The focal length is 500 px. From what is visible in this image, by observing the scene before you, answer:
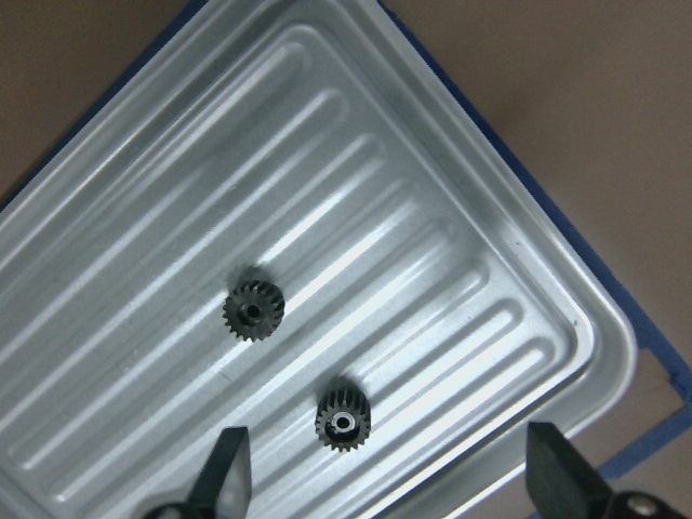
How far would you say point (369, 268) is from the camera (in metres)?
0.186

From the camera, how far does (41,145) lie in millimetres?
183

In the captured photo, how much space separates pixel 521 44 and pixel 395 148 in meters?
0.055

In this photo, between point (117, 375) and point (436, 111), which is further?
point (117, 375)

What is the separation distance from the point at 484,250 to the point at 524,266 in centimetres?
1.6

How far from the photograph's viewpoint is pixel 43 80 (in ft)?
0.585

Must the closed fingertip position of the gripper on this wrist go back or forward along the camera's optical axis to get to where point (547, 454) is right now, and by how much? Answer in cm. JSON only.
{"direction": "back", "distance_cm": 3.0}

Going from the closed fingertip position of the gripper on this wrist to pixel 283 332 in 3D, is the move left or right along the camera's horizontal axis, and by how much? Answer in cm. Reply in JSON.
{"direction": "left", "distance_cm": 3.6}

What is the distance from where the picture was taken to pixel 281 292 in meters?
0.189

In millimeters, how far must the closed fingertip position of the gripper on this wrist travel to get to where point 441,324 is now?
50

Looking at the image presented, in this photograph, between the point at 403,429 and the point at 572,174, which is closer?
the point at 572,174

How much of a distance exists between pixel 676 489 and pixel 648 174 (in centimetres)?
13.0

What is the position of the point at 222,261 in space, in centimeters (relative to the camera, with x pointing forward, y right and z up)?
(18.7, -4.7, -0.1)

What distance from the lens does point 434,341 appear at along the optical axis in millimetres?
191

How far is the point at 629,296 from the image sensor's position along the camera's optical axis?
0.187 meters

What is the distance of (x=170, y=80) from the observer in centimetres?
17.3

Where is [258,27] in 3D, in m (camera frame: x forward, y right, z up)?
(0.169, -0.030, 0.078)

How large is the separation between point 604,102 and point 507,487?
0.153m

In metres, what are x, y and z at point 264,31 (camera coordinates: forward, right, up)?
(0.169, -0.028, 0.077)

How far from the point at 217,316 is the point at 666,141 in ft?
0.570

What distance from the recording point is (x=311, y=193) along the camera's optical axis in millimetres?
181

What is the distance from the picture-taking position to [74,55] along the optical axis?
176mm

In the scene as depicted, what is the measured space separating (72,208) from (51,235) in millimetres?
14

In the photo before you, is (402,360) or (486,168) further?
(402,360)

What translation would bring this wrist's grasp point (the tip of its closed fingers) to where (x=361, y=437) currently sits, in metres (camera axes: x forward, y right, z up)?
(0.027, -0.007, -0.009)
